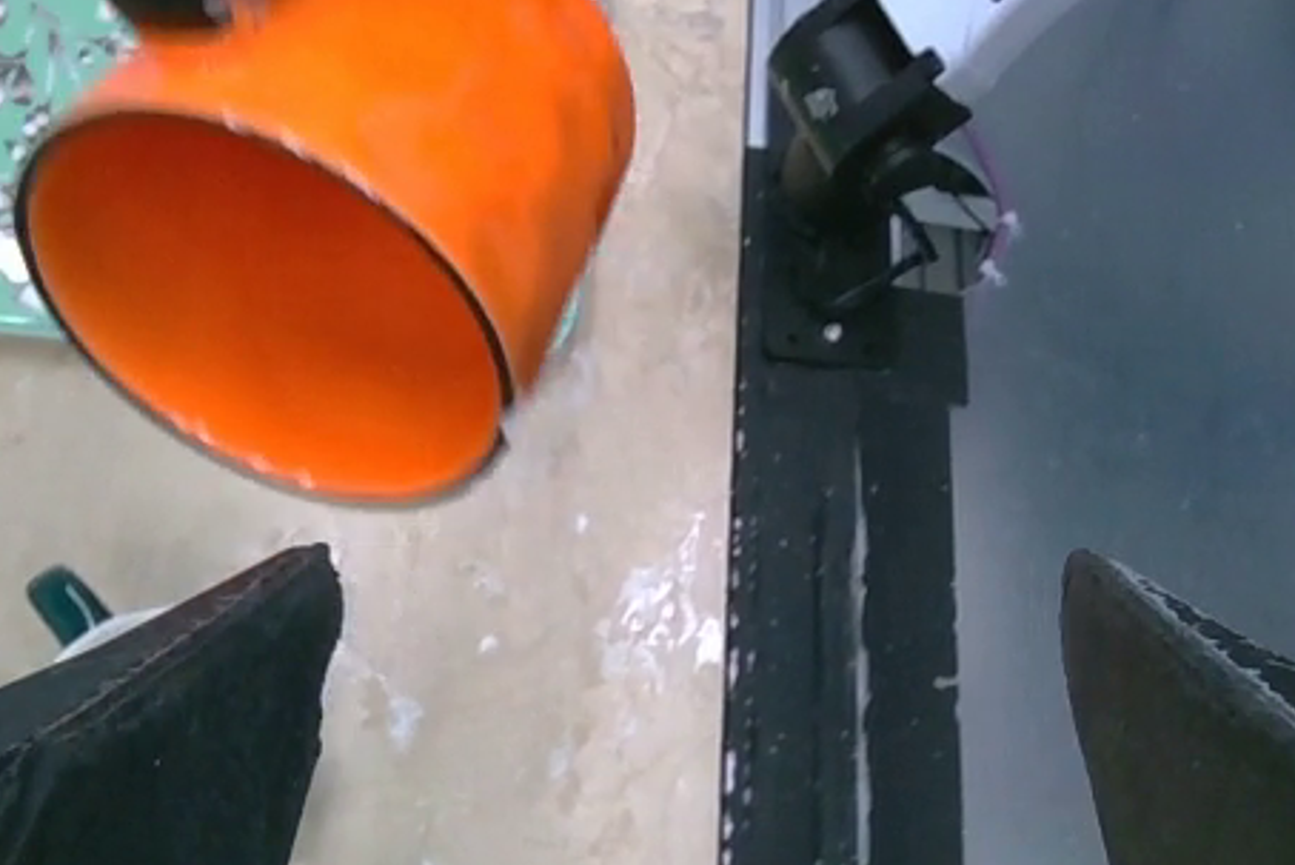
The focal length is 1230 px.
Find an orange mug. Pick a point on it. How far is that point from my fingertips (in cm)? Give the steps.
Where the fingertips would meet: at (697, 578), depth ≈ 14.8 cm
Orange mug: at (312, 209), depth ≈ 24.7 cm
Forward = object depth − fingertip depth = 24.7 − 14.8 = 9.9 cm
Right of the fingertips ≈ -8.3 cm
Down from the fingertips ≈ -5.8 cm
Straight-line distance = √(forward² + right² + down²) = √(9.9² + (-8.3)² + (-5.8)²) = 14.2 cm
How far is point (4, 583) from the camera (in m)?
0.51
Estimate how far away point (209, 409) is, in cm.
23.7
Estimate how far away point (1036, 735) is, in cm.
58.3
